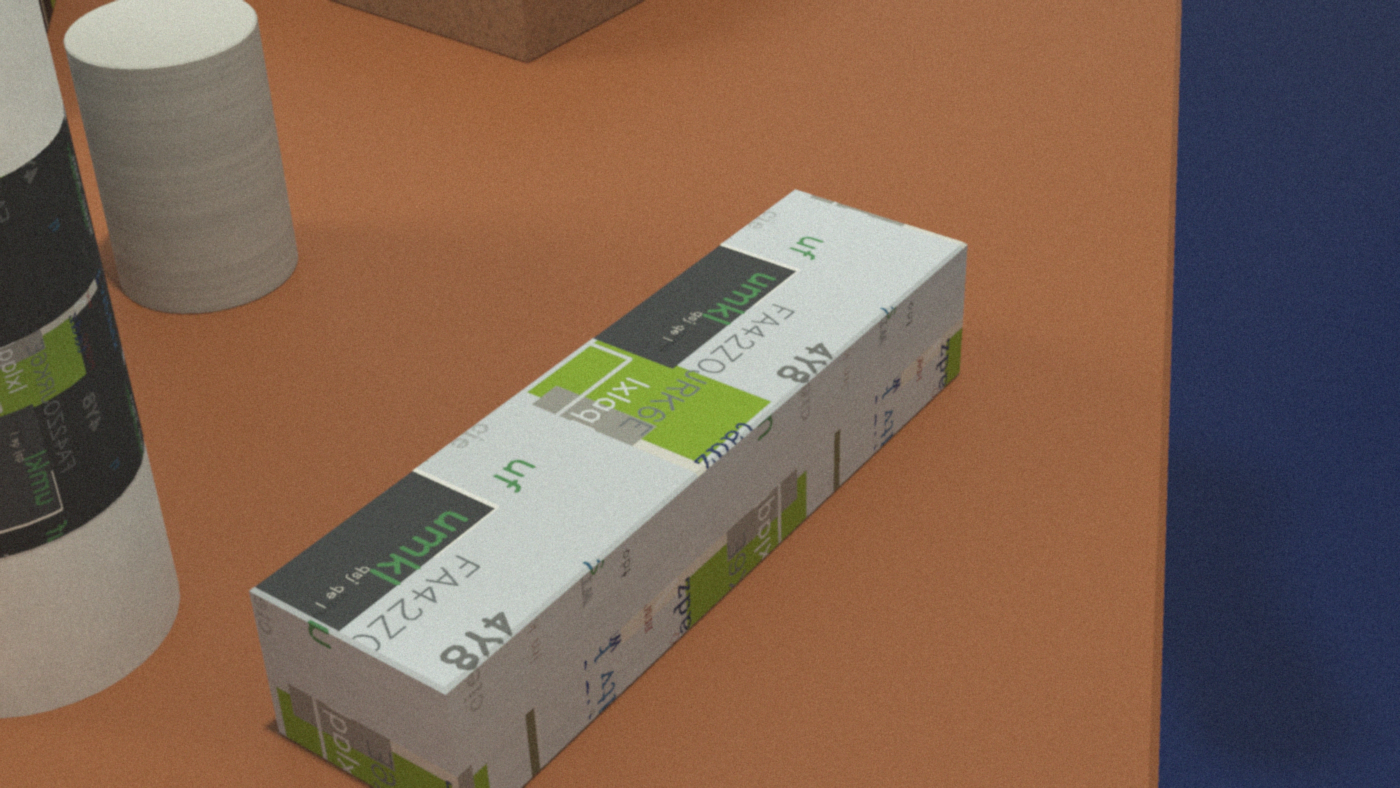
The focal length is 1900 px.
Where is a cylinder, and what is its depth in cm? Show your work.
Pixel: (184, 151)
Opposite edges: (93, 168), (277, 136)
Span in pixels = √((277 - 93)² + (168 - 136)²) = 187 px
Physical span ≈ 4.7 cm
Distance from the camera = focal length · physical span / span in pixels = 1900 · 4.7 / 187 = 47.8 cm
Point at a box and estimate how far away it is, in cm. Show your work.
Pixel: (608, 502)
Opposite edges: (541, 376), (710, 606)
Span in pixels = √((710 - 541)² + (606 - 376)²) = 285 px
Physical span ≈ 6.1 cm
Distance from the camera = focal length · physical span / span in pixels = 1900 · 6.1 / 285 = 40.7 cm
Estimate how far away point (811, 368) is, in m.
0.408
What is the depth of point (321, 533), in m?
0.427
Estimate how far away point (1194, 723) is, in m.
1.442
